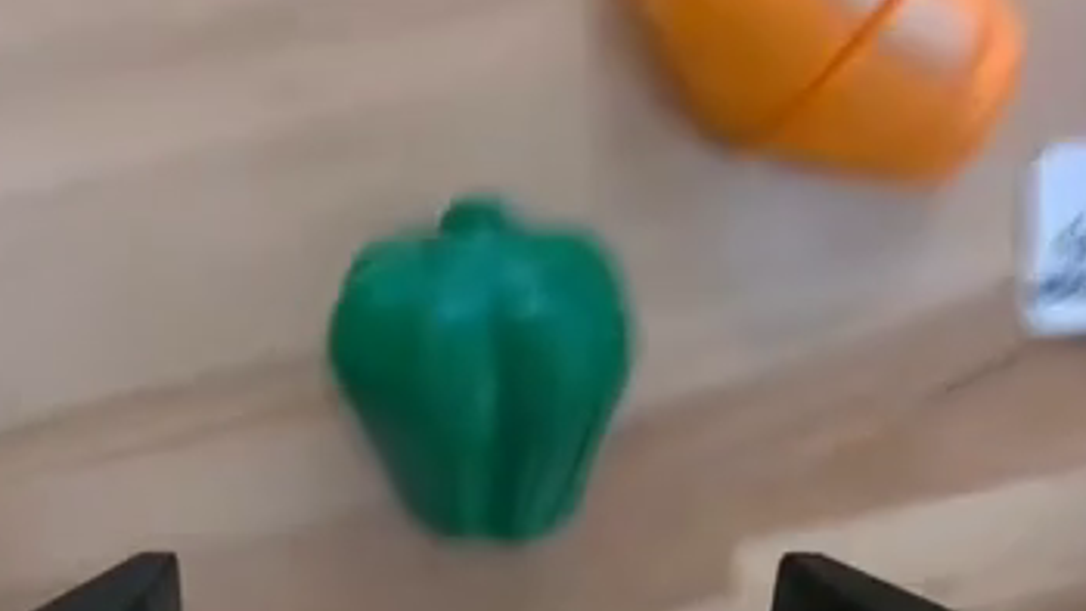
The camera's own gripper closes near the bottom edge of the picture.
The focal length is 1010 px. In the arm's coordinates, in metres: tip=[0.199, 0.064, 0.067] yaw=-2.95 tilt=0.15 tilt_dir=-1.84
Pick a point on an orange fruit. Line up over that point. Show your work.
Orange fruit: pixel (820, 10)
Spot straight below the gripper: (449, 484)
Error right in the picture ≈ 0.056 m
Error up in the picture ≈ 0.072 m
Picture right, in the arm's axes = (cos(yaw), sin(yaw)) = (cos(-2.95), sin(-2.95)) = (-0.982, -0.190)
Picture up, in the arm's axes = (-sin(yaw), cos(yaw)) = (0.190, -0.982)
Move = error right × picture right + error up × picture up = 0.056 × (-0.982, -0.190) + 0.072 × (0.190, -0.982) = (-0.041, -0.081) m
Goal = tip + move = (0.199, 0.064) + (-0.041, -0.081) = (0.158, -0.017) m
Distance to move = √((-0.041)² + (-0.081)²) = 0.091 m
Lined up already (within 0.02 m)? 0.091 ≥ 0.02, so no
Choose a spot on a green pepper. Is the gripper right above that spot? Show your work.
Green pepper: pixel (482, 398)
Spot straight below the gripper: (449, 484)
Error right in the picture ≈ 0.005 m
Error up in the picture ≈ 0.014 m
Picture right, in the arm's axes = (cos(yaw), sin(yaw)) = (cos(-2.95), sin(-2.95)) = (-0.982, -0.190)
Picture up, in the arm's axes = (-sin(yaw), cos(yaw)) = (0.190, -0.982)
Move = error right × picture right + error up × picture up = 0.005 × (-0.982, -0.190) + 0.014 × (0.190, -0.982) = (-0.002, -0.015) m
Goal = tip + move = (0.199, 0.064) + (-0.002, -0.015) = (0.197, 0.049) m
Distance to move = √((-0.002)² + (-0.015)²) = 0.015 m
Lined up (within 0.02 m)? 0.015 < 0.02, so yes
